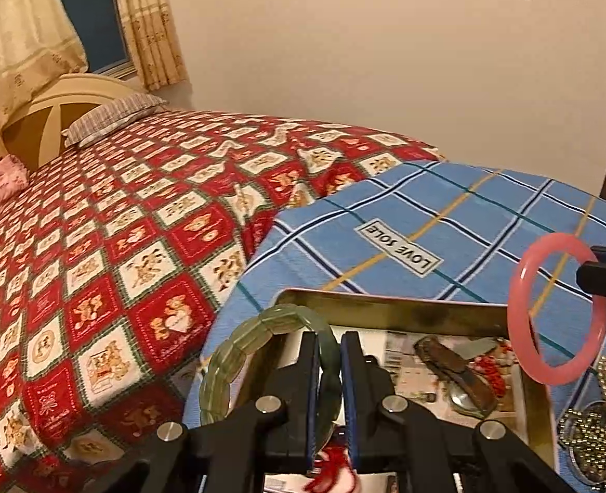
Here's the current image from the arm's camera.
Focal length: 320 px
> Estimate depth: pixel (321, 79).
It's roughly 64.8 inches from the lens.
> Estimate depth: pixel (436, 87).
It's roughly 47.5 inches from the lens.
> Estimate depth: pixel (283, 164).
It's roughly 21.1 inches from the lens.
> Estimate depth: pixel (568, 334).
It's roughly 8.1 inches from the lens.
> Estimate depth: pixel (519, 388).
It's roughly 7.2 inches from the lens.
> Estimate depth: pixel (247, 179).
It's roughly 20.3 inches from the lens.
